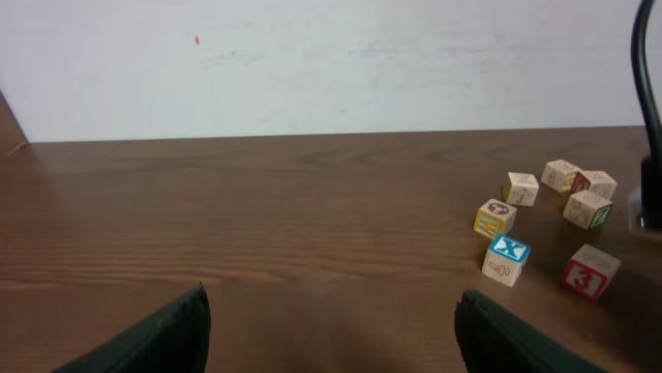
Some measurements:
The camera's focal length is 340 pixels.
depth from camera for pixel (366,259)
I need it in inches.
13.3 in.
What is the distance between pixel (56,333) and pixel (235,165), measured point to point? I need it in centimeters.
Best guess: 30.0 cm.
